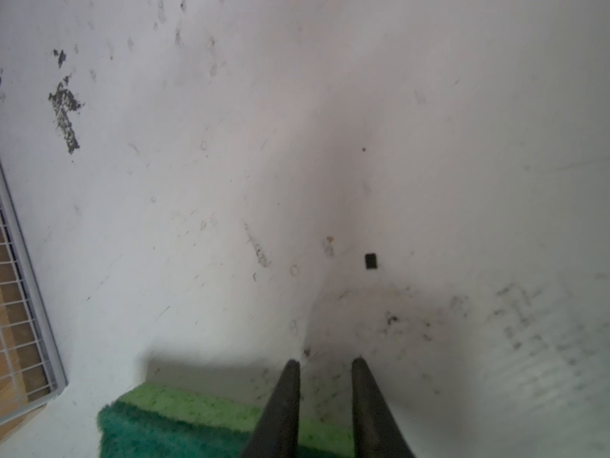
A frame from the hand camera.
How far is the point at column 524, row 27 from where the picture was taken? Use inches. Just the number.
3.0
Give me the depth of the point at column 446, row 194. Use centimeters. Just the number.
8.5
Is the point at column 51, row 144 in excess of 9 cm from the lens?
Yes.
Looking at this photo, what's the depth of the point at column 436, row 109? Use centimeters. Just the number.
8.7
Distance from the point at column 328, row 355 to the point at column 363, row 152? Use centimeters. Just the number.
7.6
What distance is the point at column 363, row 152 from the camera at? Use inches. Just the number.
3.8
